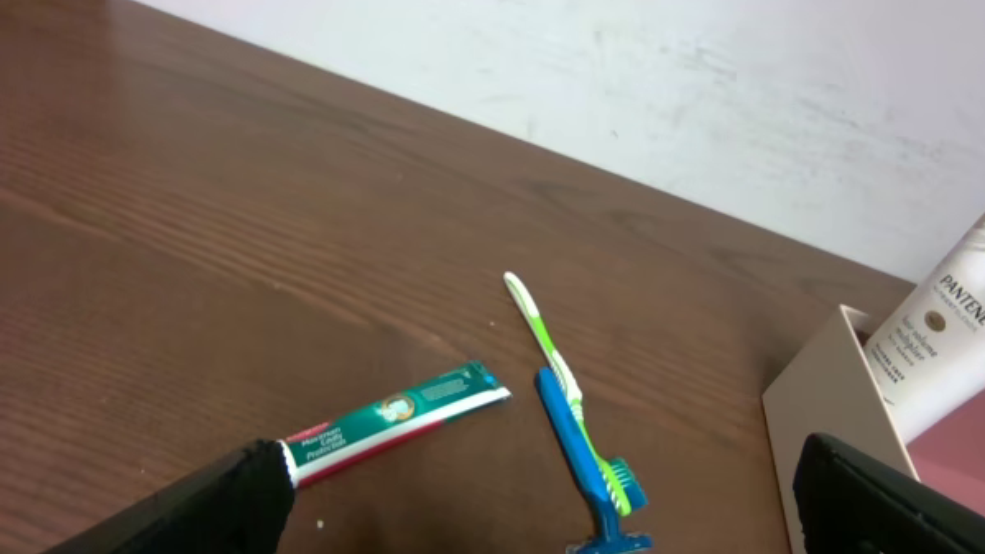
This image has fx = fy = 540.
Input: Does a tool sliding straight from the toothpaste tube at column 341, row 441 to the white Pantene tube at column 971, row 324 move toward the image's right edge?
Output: Yes.
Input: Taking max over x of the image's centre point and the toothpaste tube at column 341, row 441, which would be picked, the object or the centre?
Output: The centre.
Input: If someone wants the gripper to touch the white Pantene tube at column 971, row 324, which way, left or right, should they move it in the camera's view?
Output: Right.
